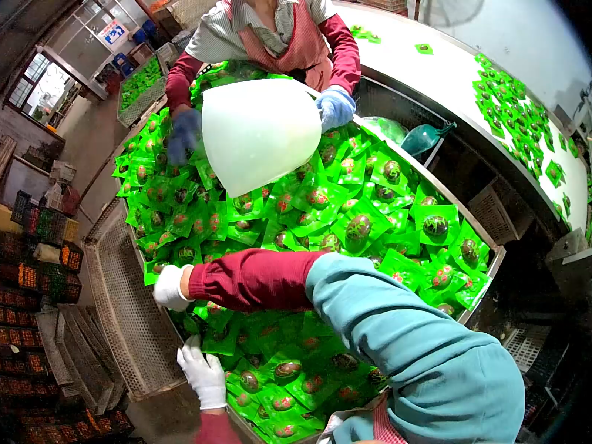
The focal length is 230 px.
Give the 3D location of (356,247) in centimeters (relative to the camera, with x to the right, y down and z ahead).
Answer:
(11.5, 4.8, 41.8)

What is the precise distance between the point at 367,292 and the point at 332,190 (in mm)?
256

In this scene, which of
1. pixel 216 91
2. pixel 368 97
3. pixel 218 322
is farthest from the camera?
pixel 368 97

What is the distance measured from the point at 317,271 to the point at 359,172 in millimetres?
251

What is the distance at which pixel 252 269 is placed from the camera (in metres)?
0.303

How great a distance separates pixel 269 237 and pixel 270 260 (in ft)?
0.434

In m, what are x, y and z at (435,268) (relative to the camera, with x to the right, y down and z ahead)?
(0.264, 0.087, 0.361)

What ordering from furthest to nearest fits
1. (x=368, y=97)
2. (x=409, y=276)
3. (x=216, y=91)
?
(x=368, y=97) > (x=409, y=276) > (x=216, y=91)

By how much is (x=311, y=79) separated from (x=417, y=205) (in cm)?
58.7

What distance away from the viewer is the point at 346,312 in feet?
0.721

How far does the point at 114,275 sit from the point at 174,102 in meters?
1.196

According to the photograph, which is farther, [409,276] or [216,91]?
[409,276]

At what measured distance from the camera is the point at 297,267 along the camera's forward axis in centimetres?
29.1

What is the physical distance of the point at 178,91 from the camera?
47.1 cm

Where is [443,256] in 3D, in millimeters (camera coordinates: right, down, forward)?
(281, 67, 361)

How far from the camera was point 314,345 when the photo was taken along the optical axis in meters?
0.356

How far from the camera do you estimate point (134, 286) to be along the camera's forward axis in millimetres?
1000

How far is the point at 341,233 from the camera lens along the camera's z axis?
16.93 inches

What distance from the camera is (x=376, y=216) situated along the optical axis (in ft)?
1.284

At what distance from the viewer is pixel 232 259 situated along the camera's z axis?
308 mm

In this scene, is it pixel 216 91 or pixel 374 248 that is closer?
pixel 216 91

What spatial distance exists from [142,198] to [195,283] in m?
0.417
